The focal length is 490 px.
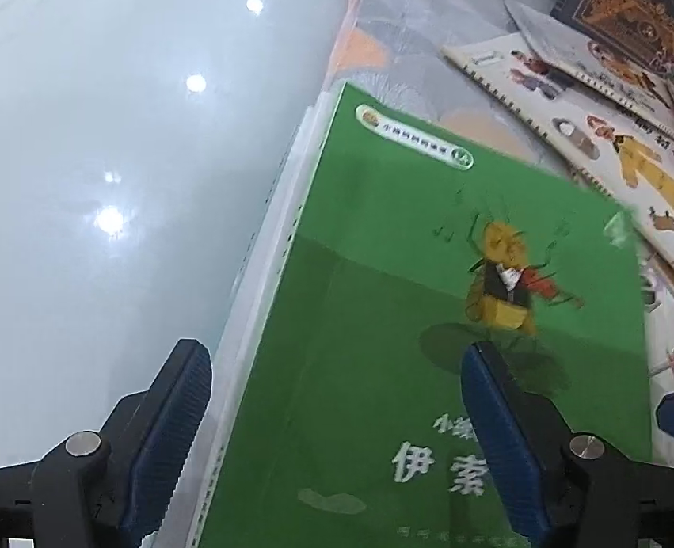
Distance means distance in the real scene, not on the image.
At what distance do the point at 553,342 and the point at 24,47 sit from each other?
0.282 meters

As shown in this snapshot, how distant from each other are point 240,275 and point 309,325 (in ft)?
0.120

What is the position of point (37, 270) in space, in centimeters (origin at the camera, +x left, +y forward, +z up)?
(10.2, 14.5, -0.1)

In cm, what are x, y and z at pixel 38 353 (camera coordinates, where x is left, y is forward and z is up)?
(9.3, 13.1, -2.7)

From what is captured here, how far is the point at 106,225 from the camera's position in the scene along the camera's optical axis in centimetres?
16.2

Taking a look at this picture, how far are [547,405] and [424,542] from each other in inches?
2.38

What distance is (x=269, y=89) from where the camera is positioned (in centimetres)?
22.4

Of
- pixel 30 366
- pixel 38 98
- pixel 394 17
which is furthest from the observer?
pixel 394 17

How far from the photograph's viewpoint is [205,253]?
6.61 inches

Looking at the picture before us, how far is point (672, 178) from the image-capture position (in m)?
0.291

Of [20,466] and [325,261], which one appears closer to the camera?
[20,466]

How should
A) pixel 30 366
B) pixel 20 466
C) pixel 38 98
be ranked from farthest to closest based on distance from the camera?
pixel 38 98, pixel 30 366, pixel 20 466

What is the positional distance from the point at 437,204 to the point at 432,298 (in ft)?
0.134

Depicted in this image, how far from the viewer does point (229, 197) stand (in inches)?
7.21

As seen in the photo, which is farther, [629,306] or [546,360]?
[629,306]

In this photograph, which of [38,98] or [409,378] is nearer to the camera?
[409,378]

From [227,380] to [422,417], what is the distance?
0.058 m

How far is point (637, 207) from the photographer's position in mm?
254

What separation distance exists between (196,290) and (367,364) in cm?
6.2

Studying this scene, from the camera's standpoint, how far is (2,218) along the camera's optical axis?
0.150 m

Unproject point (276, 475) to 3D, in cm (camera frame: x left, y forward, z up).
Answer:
(1.6, 11.9, -5.3)

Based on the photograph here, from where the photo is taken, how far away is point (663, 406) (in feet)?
0.542

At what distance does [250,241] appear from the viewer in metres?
0.174
